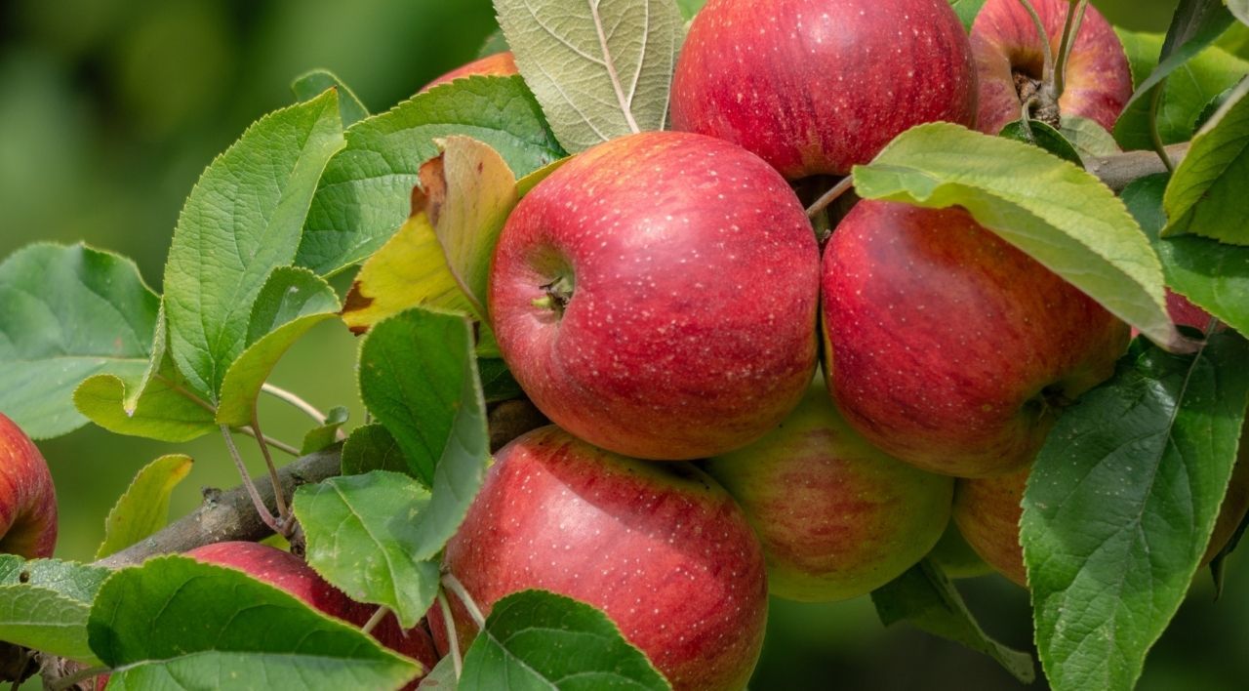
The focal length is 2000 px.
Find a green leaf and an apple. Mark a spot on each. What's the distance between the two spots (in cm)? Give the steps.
Green leaf: at (1030, 213), depth ≈ 39.6 cm
Apple: at (659, 295), depth ≈ 42.6 cm
Difference across the image ≈ 7.5 cm
Depth difference = 42.6 − 39.6 = 3.0 cm
Straight-line distance = √(difference across the image² + depth difference²) = √(7.5² + 3.0²) = 8.1 cm
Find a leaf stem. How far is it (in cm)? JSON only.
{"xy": [272, 477], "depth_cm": 48.0}
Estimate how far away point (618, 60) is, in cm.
50.8
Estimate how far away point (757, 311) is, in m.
0.429
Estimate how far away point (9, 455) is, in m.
0.497
